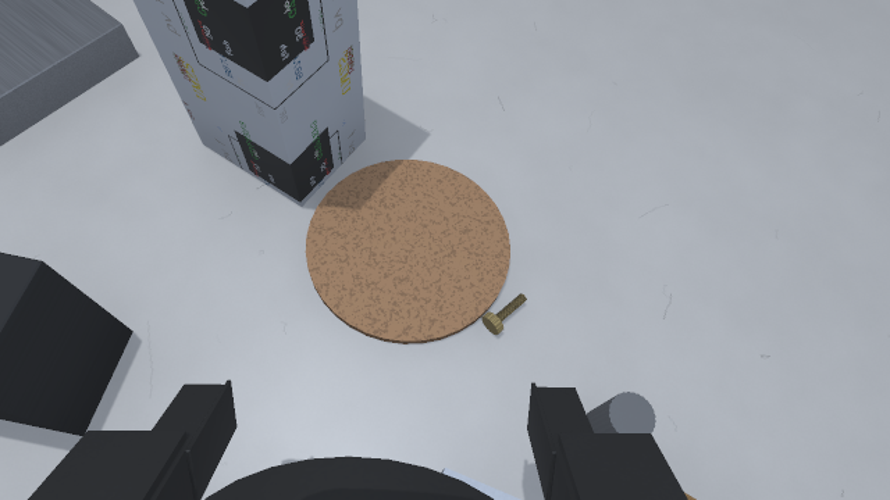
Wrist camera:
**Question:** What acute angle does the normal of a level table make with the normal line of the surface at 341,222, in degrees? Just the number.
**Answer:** 0

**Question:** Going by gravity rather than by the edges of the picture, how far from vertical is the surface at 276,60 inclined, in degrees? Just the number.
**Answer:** 0

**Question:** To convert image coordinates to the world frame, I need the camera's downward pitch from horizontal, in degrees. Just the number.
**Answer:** 63

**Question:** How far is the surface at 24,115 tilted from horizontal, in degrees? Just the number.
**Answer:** 90

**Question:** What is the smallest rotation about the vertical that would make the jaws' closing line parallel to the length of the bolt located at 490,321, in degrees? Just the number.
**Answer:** 42

